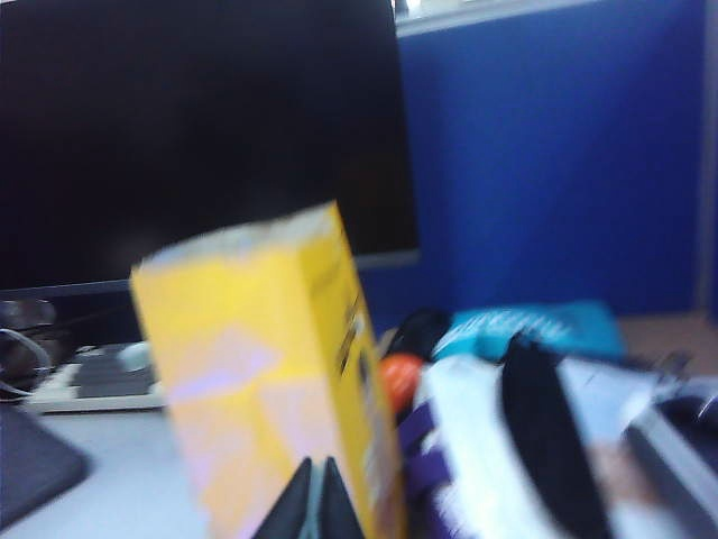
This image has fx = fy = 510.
[request] Depth to the spot at (152, 228), please.
[reply] 0.655 meters
[request] What distance separates the spot at (595, 29) from the camera?
[reply] 0.622 meters
[request] Quick one: depth of the spot at (587, 431)?
[reply] 0.426 meters
[request] Range to the spot at (647, 293)?
[reply] 0.712 meters
[request] Which of the two, the spot at (163, 81) or the spot at (570, 213), is further from the camera?
[reply] The spot at (570, 213)
